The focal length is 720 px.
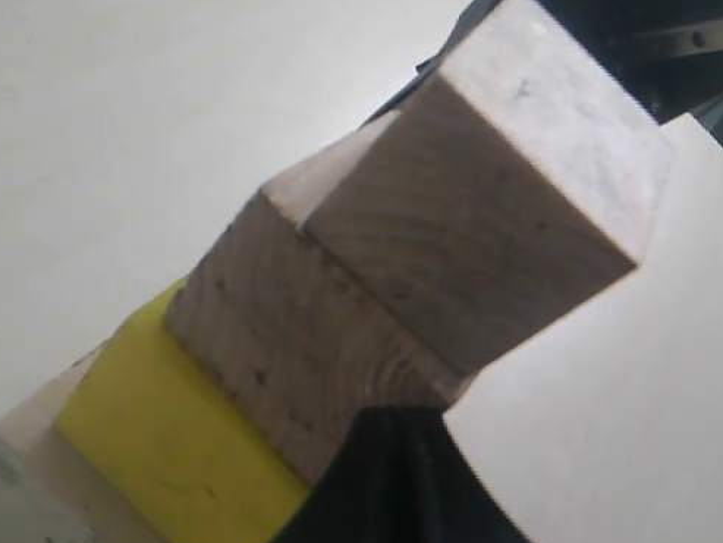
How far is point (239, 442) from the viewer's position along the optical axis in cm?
15.1

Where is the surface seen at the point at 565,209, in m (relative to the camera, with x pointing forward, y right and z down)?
(0.092, 0.026, -0.008)

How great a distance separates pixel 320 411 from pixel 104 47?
0.986 ft

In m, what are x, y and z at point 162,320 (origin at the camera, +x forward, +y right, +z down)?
(0.148, -0.040, 0.010)

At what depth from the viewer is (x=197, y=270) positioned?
0.135 meters

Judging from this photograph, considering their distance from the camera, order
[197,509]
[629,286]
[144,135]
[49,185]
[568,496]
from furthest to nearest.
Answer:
[629,286]
[568,496]
[144,135]
[49,185]
[197,509]

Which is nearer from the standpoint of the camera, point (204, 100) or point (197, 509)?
point (197, 509)

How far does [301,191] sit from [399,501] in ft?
0.167

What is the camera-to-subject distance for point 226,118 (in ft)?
1.294

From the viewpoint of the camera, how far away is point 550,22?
11.5 cm

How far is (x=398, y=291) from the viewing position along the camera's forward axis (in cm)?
11.3

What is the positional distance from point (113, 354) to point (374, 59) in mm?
391

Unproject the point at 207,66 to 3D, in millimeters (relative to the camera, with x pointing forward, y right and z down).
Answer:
(408, -85, -114)

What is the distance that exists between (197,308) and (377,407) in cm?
4.3

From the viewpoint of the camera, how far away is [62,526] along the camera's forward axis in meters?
0.191

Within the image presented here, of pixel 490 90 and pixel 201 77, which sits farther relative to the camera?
pixel 201 77

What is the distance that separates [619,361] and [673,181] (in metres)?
0.281

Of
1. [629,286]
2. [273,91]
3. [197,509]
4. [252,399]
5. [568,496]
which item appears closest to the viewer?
[252,399]

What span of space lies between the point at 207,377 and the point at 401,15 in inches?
18.40

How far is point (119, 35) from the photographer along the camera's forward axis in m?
0.383

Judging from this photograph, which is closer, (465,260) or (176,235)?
(465,260)

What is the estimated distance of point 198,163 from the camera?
36.7 cm

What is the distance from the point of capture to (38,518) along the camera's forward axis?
0.195 meters
